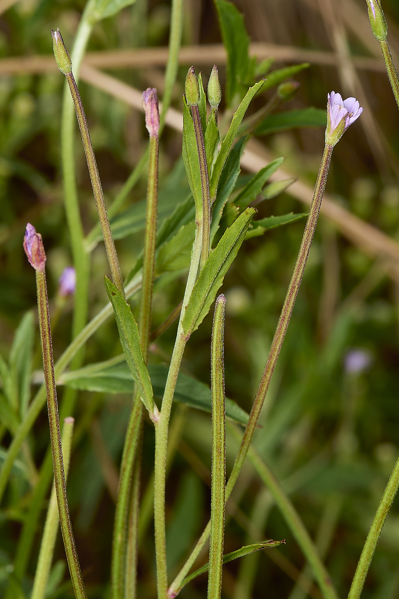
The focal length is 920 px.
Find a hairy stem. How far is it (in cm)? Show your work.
Pixel: (95, 184)
Opposite edges: (70, 73), (123, 292)
Span in the image = sqrt((123 - 70)**2 + (292 - 73)**2) = 225 px
Real span ~ 3.9 cm
Depth = focal length * real span / span in the image = 920 * 3.9 / 225 = 15.9 cm
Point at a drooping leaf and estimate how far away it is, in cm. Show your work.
Pixel: (125, 382)
Opposite edges: (64, 374), (245, 411)
Span in the image = sqrt((245 - 64)**2 + (411 - 374)**2) = 185 px
Real span ~ 3.7 cm
Depth = focal length * real span / span in the image = 920 * 3.7 / 185 = 18.4 cm
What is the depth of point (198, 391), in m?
0.185
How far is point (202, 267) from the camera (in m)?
0.154
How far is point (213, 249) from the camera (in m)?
0.155
